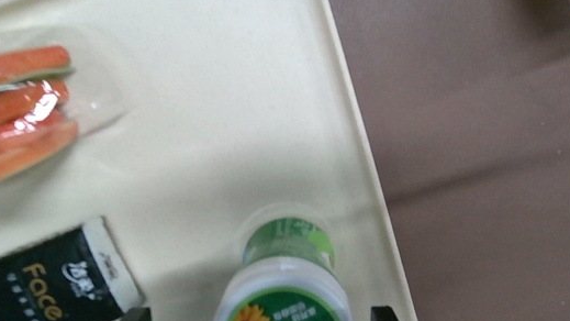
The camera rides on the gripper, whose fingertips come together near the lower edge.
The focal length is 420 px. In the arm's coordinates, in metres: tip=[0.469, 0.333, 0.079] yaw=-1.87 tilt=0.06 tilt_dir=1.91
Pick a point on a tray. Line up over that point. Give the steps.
Tray: at (212, 15)
Spot straight below the gripper: (265, 312)
Offset right in the picture ≈ -0.033 m
Offset up in the picture ≈ 0.122 m
Picture right, in the arm's axes = (cos(yaw), sin(yaw)) = (cos(-1.87), sin(-1.87)) = (-0.295, -0.956)
Picture up, in the arm's axes = (-sin(yaw), cos(yaw)) = (0.956, -0.295)
Move = offset right · picture right + offset up · picture up = -0.033 · (-0.295, -0.956) + 0.122 · (0.956, -0.295) = (0.126, -0.004) m
Target = tip + move = (0.469, 0.333) + (0.126, -0.004) = (0.595, 0.329) m
Distance to move = √(0.126² + (-0.004)²) = 0.126 m
Lined up to begin with (within 0.02 m)? 0.126 ≥ 0.02, so no
